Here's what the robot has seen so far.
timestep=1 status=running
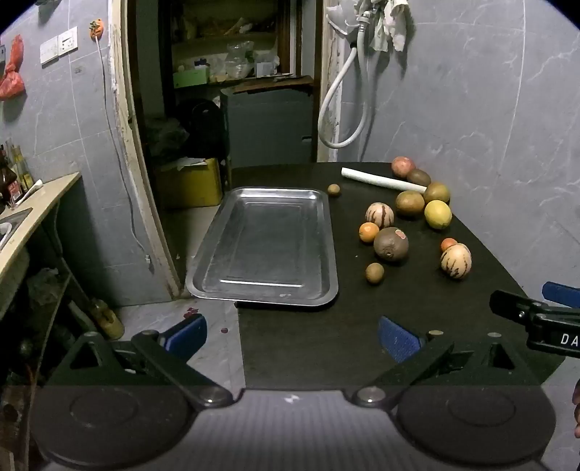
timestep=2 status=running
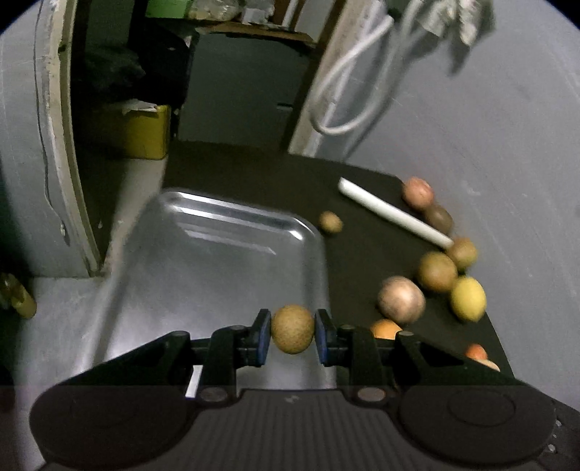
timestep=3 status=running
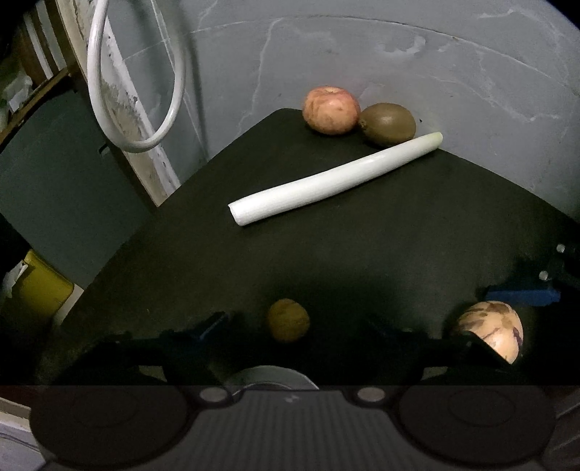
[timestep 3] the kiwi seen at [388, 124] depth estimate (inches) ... 10
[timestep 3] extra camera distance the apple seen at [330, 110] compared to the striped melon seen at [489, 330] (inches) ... 6
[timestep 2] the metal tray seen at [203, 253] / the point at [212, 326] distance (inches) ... 3
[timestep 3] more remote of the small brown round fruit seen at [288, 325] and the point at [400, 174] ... point at [400, 174]
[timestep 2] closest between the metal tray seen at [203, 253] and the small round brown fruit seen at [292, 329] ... small round brown fruit
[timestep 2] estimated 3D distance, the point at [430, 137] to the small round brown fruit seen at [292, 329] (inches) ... 21
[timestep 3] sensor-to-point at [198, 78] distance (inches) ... 15
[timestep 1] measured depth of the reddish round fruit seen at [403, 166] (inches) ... 25
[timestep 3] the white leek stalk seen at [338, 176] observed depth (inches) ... 9
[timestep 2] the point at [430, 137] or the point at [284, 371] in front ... point at [284, 371]
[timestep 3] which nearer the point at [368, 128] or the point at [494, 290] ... point at [494, 290]
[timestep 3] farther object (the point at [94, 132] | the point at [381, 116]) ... point at [94, 132]
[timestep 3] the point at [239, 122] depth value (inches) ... 17
